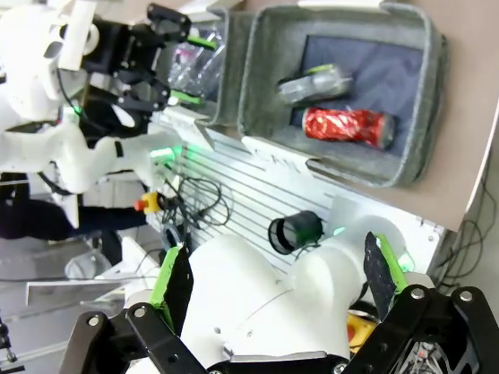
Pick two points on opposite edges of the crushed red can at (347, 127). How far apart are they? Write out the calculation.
Real span ≈ 4.4 cm
Edges: (346, 140), (350, 111)
Span in the image = √((350 − 346)² + (140 − 111)²) = 29 px
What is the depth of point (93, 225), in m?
2.156
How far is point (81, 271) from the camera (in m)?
2.595
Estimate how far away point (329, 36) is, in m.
0.502
